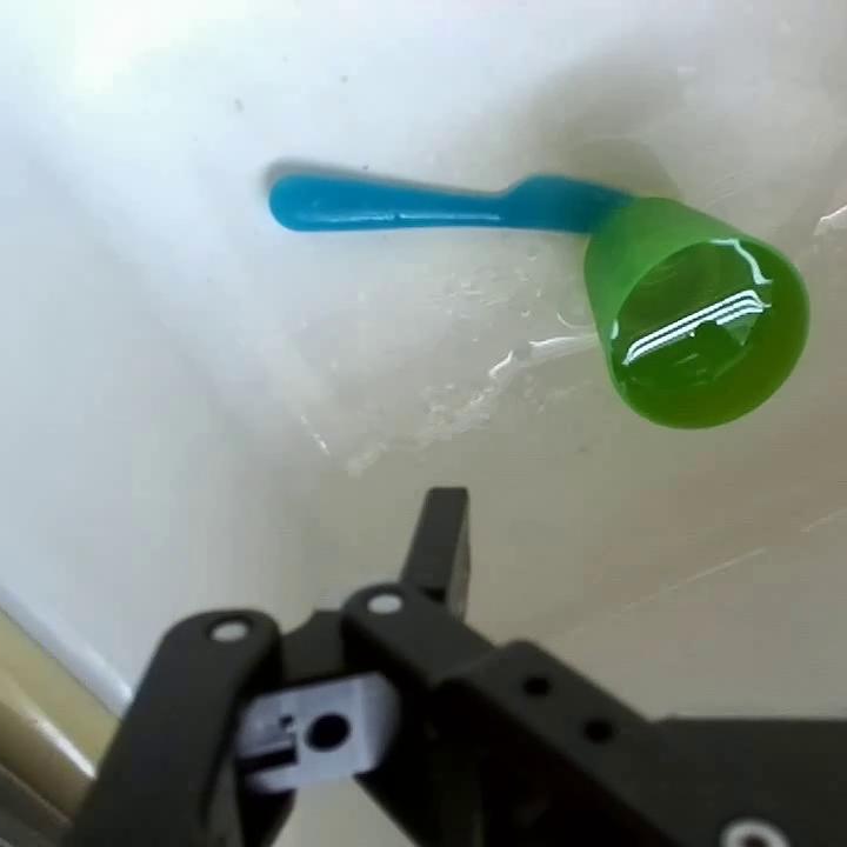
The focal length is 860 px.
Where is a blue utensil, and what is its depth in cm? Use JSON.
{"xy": [320, 204], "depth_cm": 34.5}
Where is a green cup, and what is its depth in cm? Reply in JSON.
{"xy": [697, 289], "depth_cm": 33.8}
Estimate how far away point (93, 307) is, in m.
0.31
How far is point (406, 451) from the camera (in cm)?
41.0
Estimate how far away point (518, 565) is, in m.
0.45
